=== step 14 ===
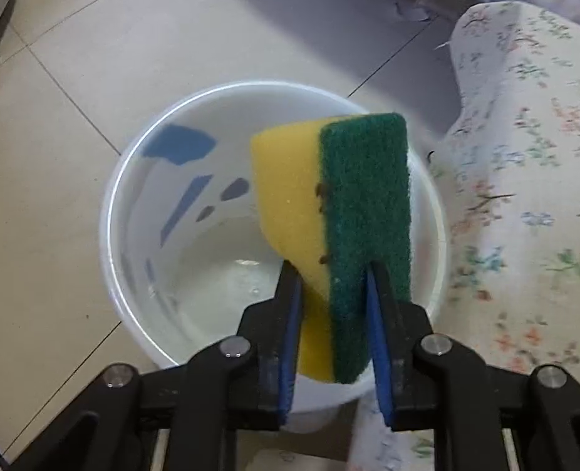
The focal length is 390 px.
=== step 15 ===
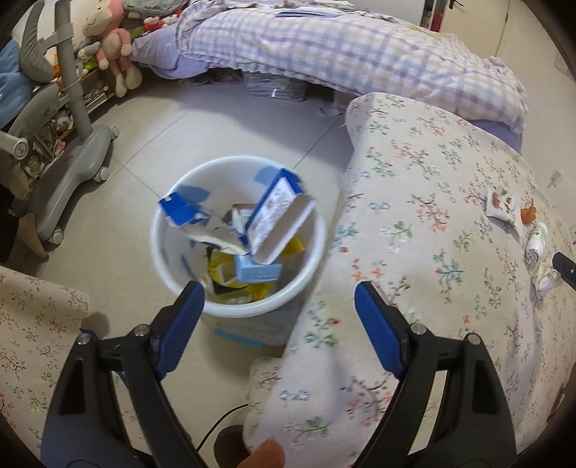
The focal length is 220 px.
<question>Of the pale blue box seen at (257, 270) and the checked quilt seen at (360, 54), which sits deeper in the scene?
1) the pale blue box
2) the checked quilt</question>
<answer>2</answer>
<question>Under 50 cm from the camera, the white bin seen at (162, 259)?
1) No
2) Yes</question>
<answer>2</answer>
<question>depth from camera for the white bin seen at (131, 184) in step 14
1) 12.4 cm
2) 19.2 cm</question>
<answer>2</answer>
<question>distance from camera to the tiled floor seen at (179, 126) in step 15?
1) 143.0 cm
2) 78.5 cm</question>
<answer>2</answer>
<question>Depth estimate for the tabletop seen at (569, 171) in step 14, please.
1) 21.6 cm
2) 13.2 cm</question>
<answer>1</answer>
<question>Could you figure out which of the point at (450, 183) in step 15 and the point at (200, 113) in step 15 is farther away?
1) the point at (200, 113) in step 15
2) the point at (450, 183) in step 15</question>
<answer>1</answer>
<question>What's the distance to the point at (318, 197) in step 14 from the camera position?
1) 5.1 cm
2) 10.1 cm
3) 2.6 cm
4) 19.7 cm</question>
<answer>2</answer>
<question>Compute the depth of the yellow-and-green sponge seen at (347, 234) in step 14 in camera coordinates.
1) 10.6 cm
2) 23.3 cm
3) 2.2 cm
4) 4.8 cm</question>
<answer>1</answer>
